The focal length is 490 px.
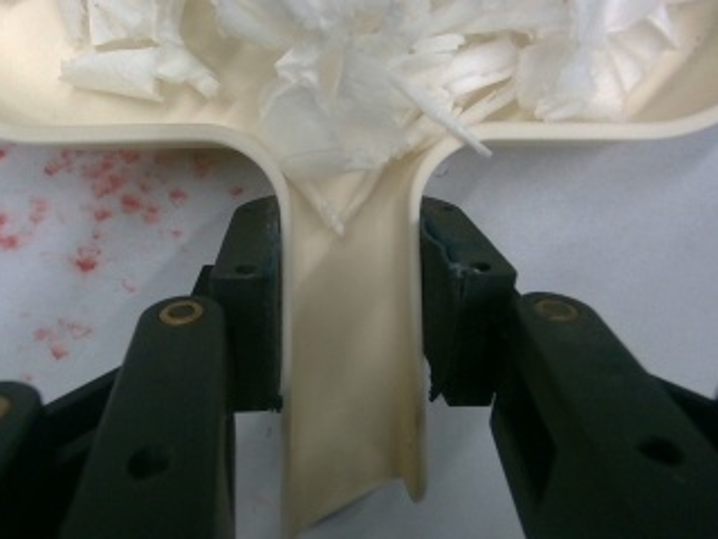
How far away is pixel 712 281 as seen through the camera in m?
0.117

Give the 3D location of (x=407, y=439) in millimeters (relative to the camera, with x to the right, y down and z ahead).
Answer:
(9, 31, 90)

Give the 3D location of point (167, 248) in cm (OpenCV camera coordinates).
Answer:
(-4.2, -0.5, 10.3)

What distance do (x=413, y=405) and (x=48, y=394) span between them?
0.080 meters

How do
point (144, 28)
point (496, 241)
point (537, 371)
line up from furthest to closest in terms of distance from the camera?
point (496, 241)
point (144, 28)
point (537, 371)

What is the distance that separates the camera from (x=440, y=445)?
0.368ft

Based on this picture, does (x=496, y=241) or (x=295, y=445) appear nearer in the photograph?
(x=295, y=445)

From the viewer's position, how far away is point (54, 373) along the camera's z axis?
0.336 ft

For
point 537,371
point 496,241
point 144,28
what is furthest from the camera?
point 496,241

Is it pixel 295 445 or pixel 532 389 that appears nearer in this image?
pixel 532 389

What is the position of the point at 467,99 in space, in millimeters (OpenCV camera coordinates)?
(21, -33, 97)

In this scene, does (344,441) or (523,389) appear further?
(344,441)

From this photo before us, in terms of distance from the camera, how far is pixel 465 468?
0.113m

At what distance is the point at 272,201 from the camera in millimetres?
89

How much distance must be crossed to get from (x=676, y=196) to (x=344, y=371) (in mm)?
85

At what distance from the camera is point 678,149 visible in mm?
114

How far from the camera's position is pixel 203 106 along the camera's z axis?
0.094 meters

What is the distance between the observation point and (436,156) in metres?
0.089

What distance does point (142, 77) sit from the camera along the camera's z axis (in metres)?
0.089

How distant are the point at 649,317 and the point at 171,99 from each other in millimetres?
114

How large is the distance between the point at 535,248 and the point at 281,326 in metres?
0.063

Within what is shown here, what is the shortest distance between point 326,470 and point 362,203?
51mm

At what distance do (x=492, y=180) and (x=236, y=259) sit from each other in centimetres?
6.3
